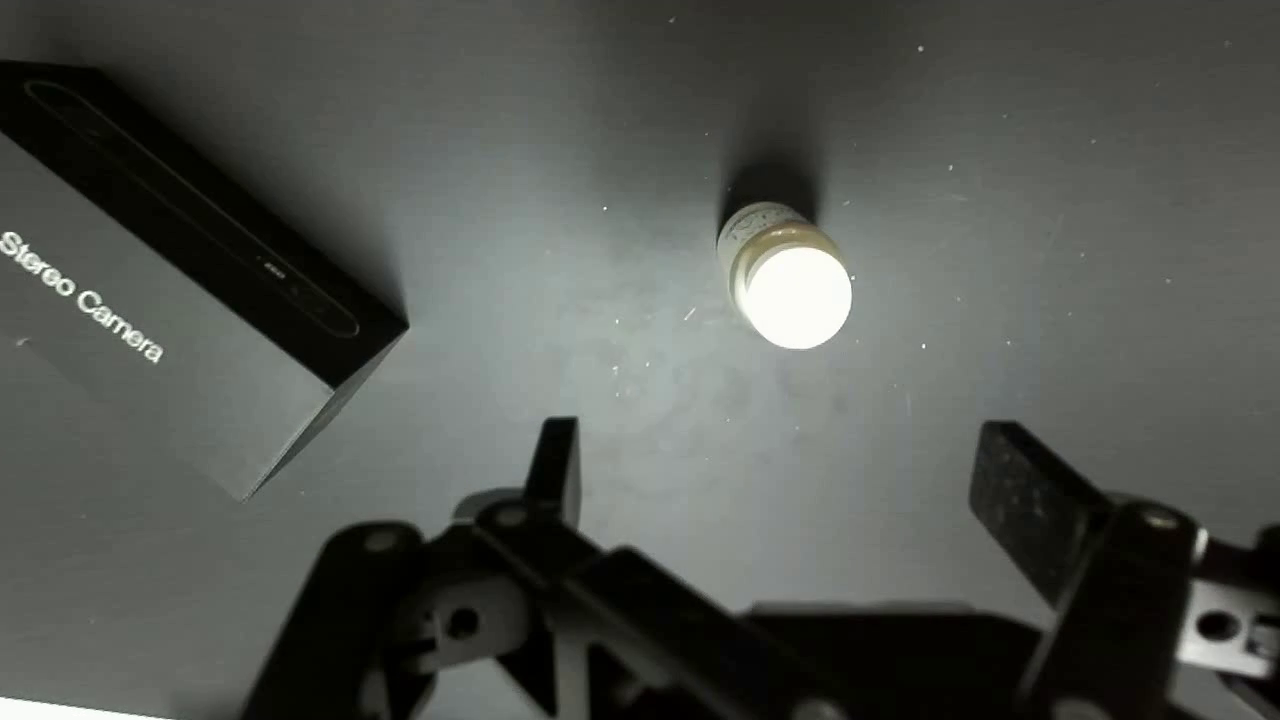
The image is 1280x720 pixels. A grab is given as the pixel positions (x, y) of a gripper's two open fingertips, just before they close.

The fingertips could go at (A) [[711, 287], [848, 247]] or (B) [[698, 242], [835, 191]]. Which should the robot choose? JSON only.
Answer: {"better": "A", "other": "slips"}

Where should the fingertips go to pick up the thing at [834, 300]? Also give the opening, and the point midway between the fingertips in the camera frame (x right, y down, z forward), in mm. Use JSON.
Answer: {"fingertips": [[716, 321], [851, 225]], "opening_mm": 69, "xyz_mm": [59, -38, 312]}

